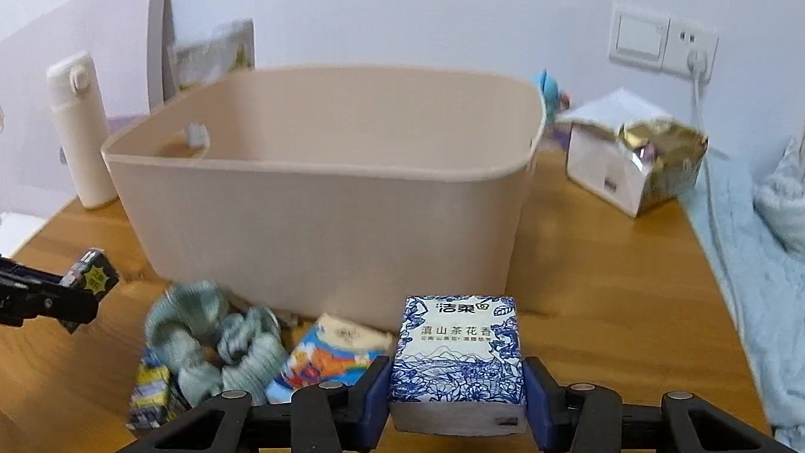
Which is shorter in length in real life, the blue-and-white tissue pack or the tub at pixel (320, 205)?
The blue-and-white tissue pack
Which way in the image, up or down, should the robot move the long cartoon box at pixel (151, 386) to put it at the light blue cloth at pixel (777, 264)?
Up
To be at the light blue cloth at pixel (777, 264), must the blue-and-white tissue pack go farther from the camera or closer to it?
Farther
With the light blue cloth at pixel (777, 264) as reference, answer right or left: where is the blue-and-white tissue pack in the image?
Left
